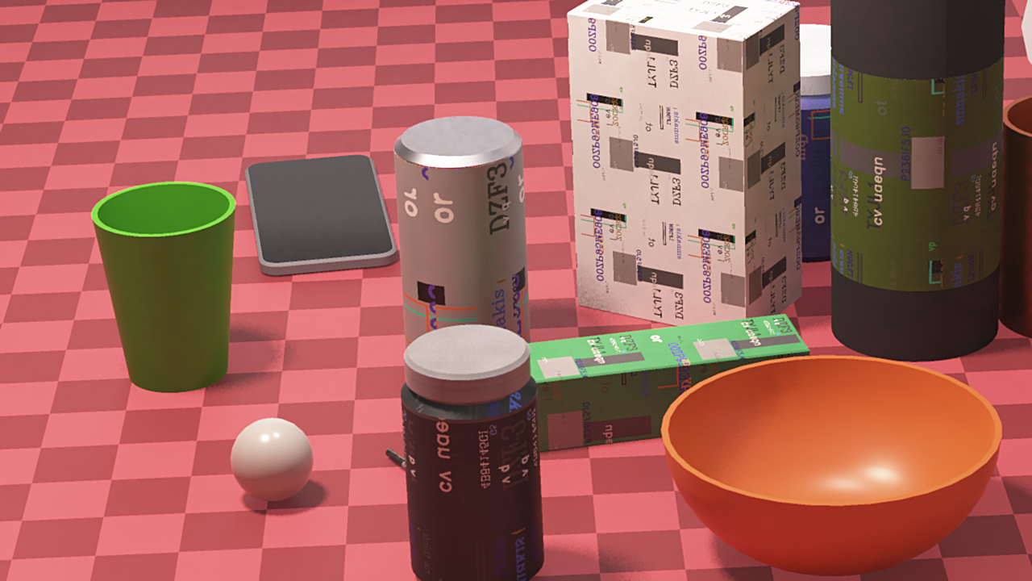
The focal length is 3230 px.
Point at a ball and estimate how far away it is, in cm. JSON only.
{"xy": [272, 459], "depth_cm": 153.3}
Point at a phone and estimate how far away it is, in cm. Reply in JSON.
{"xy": [318, 215], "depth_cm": 186.6}
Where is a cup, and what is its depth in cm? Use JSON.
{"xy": [169, 281], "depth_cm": 164.0}
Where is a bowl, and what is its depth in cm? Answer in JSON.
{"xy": [831, 457], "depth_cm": 154.0}
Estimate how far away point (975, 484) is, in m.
1.433
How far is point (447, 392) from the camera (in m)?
1.417
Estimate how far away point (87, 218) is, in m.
1.899
